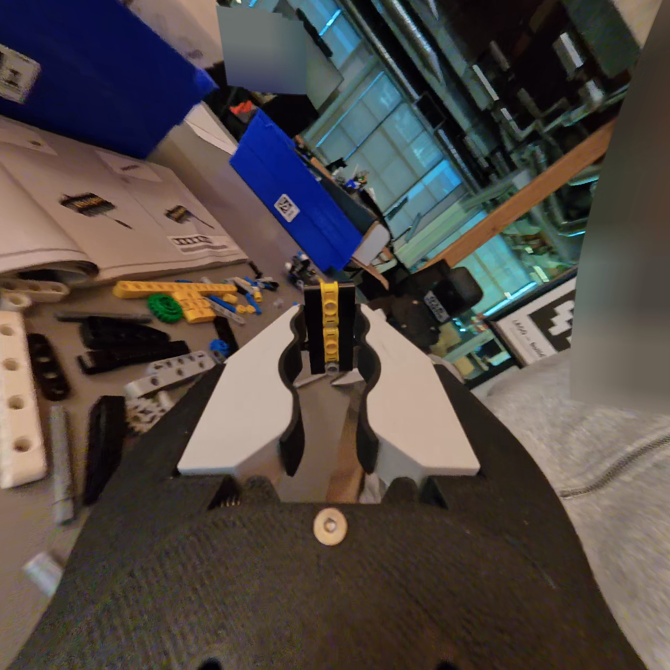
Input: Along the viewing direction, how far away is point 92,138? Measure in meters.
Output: Approximately 0.230 meters.
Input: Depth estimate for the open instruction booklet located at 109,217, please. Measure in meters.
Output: Estimated at 0.193 meters.
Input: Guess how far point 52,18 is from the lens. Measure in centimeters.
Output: About 15.5 centimeters.
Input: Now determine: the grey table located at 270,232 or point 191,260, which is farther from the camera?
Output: The grey table located at 270,232 is the farther one.
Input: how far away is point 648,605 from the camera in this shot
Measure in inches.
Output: Somewhere near 5.4 inches.
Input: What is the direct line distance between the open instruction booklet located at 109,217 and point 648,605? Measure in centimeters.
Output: I get 37.9 centimeters.
